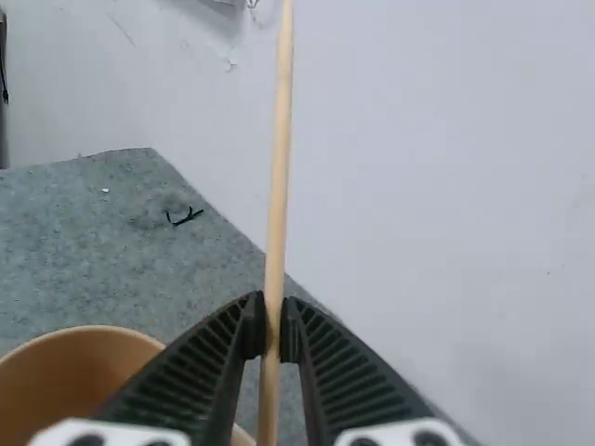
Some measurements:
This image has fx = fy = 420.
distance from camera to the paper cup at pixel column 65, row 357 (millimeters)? I'd say 175 millimeters.
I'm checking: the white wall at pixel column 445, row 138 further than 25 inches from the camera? No
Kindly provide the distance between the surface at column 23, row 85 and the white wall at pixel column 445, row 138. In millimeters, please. Roughly 994 millimeters in a straight line.
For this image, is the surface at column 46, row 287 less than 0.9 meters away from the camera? Yes
